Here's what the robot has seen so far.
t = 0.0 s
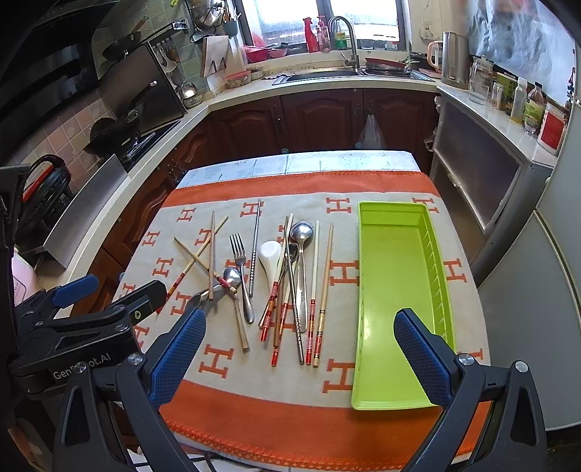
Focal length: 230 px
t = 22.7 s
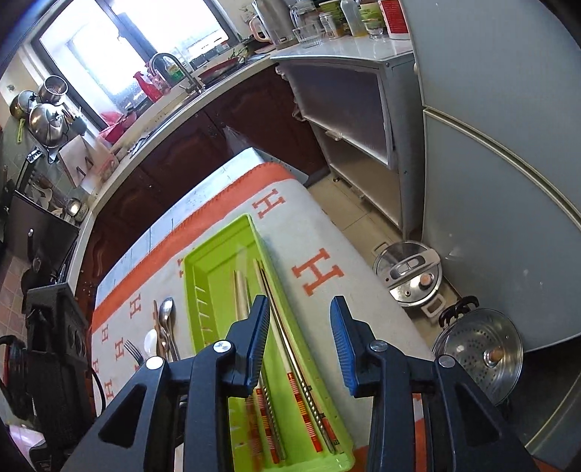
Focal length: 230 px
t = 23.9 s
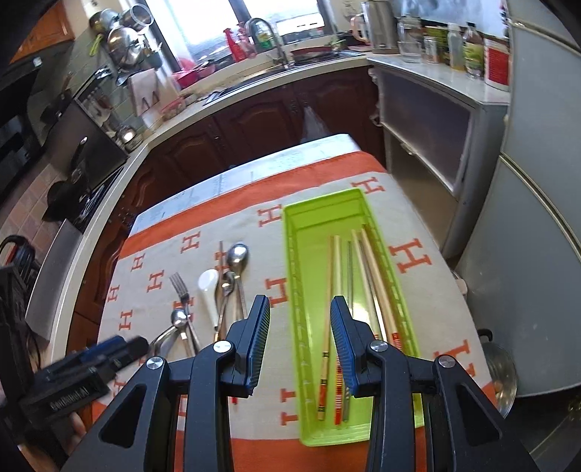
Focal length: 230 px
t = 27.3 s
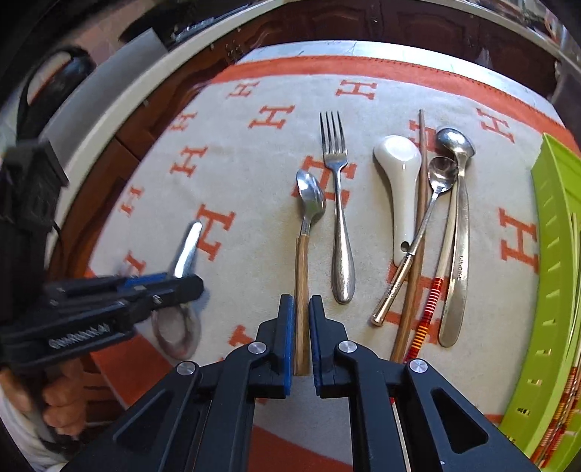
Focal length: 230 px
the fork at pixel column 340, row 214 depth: 16.1cm
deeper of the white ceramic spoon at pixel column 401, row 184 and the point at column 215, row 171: The point at column 215, row 171
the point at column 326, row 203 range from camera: 17.2cm
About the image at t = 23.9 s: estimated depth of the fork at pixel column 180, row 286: 36.1cm
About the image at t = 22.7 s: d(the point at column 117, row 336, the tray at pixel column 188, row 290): 31.2cm
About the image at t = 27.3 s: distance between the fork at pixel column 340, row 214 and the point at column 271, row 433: 16.4cm
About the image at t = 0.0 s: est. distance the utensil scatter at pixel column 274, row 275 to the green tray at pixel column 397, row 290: 18.2cm
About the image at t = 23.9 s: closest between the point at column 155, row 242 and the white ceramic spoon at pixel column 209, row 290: The white ceramic spoon at pixel column 209, row 290
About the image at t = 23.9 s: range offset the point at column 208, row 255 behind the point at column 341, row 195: 7.0cm
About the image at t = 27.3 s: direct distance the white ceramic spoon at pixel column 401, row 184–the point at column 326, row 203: 5.8cm
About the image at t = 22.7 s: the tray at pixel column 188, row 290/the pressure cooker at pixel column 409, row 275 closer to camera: The tray
